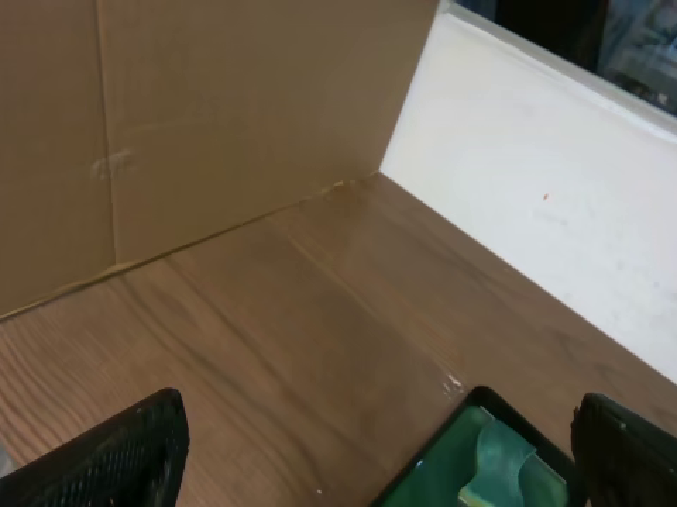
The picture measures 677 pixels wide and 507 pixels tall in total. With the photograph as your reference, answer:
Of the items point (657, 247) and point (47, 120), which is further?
point (657, 247)

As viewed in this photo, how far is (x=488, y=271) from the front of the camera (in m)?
0.891

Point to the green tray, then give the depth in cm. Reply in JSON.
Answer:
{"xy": [492, 465], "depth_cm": 54.8}

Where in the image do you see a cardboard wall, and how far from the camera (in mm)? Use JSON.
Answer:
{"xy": [209, 127], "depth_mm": 623}

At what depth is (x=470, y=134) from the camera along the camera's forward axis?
87.6cm

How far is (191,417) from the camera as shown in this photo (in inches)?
21.37

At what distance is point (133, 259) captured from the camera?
2.225 ft

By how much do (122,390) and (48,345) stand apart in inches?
4.23

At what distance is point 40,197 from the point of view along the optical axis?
20.40 inches

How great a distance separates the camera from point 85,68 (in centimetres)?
46.4

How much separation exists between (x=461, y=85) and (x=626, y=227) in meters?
0.395

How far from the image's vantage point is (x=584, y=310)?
2.774ft

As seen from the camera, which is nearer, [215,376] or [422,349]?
[215,376]

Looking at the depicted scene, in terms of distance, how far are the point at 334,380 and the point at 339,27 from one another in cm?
50.8

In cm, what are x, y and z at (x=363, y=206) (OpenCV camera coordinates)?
(5.3, -9.7, 94.7)

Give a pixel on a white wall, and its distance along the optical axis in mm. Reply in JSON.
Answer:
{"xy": [604, 224], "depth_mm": 767}

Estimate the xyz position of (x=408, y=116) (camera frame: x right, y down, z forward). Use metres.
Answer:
(0.149, -0.290, 0.958)

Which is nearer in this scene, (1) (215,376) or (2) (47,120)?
(2) (47,120)

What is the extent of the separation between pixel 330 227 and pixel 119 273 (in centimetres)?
36.3

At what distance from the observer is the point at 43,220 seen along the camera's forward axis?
0.538m
